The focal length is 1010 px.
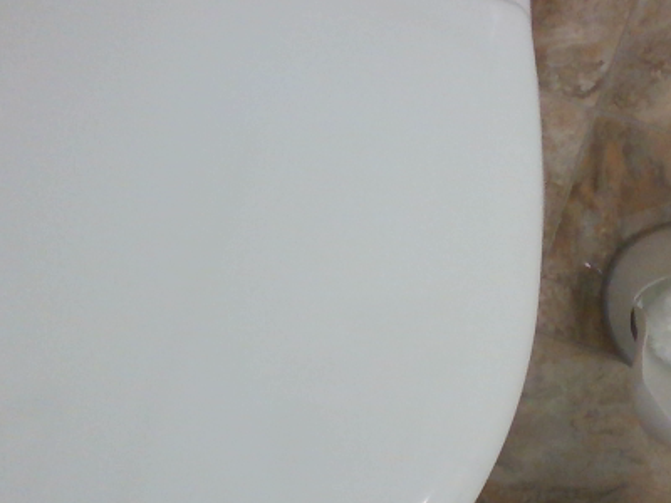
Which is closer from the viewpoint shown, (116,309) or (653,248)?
(116,309)

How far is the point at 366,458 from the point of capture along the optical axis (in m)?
0.471

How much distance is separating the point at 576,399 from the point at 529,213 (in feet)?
1.676

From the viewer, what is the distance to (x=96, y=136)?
488 millimetres

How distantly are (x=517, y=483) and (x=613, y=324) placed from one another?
0.575ft

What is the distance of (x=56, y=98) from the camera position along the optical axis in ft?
1.612

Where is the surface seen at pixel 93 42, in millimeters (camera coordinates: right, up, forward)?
(-117, 101, 495)

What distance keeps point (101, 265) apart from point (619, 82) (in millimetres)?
623

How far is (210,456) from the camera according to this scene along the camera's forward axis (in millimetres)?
471

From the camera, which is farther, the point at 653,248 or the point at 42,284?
the point at 653,248

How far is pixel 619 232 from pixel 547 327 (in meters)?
0.111

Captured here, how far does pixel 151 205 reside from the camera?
1.588 feet

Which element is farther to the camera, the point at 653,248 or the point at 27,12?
the point at 653,248

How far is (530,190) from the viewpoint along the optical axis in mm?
490

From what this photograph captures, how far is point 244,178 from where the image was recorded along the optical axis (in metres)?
0.486

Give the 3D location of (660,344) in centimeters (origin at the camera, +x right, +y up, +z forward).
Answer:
(27.2, -7.8, 85.8)

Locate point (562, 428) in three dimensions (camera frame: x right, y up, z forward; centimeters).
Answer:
(21.3, -16.6, 95.6)

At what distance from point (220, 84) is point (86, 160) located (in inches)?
2.90

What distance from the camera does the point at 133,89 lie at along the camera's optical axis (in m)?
0.492

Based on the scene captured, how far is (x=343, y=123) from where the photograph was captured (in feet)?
1.609

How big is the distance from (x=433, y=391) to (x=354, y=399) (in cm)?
3.7
